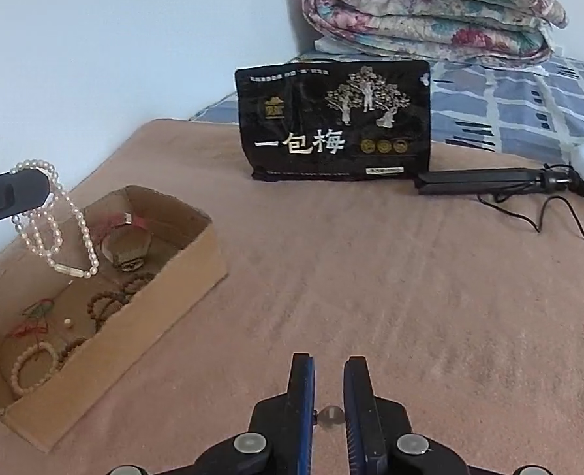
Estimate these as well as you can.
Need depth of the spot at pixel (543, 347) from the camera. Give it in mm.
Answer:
Around 271 mm.
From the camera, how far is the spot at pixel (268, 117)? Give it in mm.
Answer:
Estimated at 482 mm.
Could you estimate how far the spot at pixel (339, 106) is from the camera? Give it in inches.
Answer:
I'd estimate 18.1 in.
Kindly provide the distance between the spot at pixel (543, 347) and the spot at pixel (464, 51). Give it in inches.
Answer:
It comes to 37.7 in.
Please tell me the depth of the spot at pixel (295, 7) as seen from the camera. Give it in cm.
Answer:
It's roughly 109.4 cm from the lens.
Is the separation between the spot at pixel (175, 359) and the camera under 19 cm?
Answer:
no
